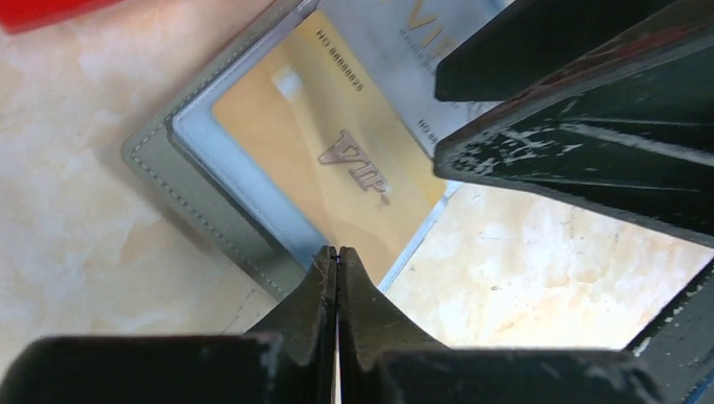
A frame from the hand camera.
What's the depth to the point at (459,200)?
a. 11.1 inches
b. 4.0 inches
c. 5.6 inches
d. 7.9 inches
d
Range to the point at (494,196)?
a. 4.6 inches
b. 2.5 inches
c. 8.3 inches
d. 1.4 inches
c
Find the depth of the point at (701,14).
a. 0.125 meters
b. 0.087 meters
b
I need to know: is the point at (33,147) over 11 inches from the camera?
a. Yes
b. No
b
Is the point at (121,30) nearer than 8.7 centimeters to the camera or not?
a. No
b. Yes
a
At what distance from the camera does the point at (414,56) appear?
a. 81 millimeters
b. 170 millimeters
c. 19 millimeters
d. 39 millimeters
b
